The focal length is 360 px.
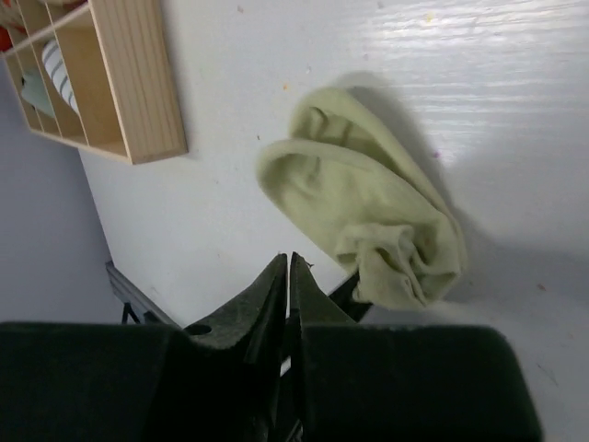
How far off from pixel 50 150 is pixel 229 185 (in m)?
0.499

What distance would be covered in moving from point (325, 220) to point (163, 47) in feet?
0.657

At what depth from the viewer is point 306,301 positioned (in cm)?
9.4

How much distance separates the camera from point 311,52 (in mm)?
185

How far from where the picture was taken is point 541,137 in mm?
124

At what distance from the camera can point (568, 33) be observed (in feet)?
0.362

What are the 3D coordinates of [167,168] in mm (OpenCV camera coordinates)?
(-136, -51, 366)

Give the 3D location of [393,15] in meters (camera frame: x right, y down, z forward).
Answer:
(0.038, -0.084, 0.148)

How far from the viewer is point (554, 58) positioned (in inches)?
4.51

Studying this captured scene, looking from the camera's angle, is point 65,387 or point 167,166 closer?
point 65,387

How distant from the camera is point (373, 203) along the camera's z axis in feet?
0.567

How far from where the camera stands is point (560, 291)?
0.136 metres

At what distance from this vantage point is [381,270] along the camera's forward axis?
16.4cm

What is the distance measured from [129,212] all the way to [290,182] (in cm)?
39.3

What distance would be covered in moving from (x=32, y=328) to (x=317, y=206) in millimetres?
169

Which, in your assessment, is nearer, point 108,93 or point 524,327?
point 524,327

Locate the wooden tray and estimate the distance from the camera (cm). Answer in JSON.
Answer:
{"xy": [138, 83], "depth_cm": 27.5}

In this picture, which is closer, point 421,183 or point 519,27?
point 519,27
